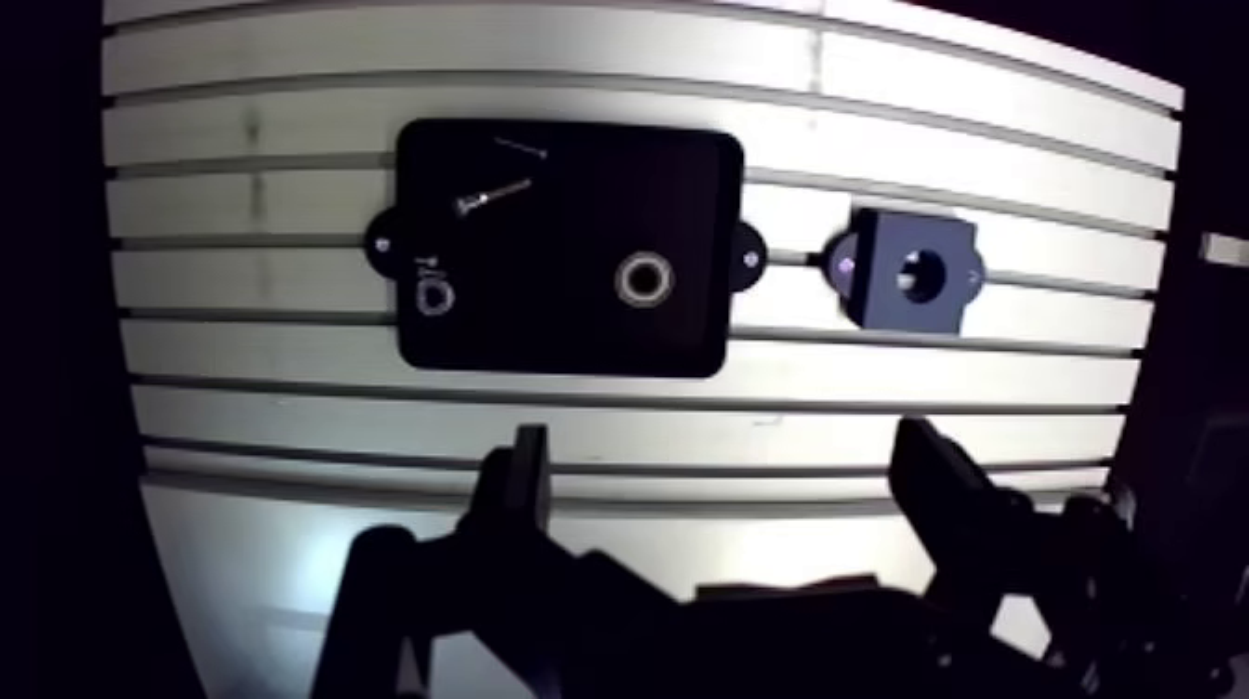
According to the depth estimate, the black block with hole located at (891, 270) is 41.3 centimeters from the camera.
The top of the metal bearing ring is 1.7 centimeters above the table.
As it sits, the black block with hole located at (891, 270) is 2.6 centimeters tall.
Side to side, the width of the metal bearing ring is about 3.4 centimeters.
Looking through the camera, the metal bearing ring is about 42.4 centimeters away.
